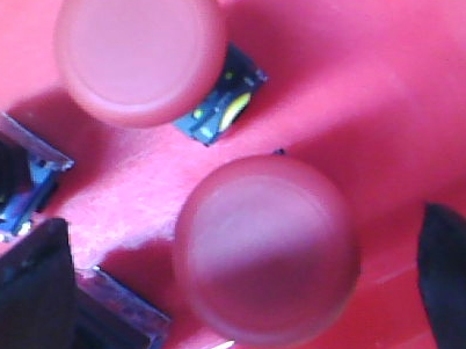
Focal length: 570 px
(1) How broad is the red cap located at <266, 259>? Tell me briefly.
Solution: That'd be about 3.7 centimetres.
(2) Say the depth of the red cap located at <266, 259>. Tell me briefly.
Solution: Maybe 11.3 centimetres.
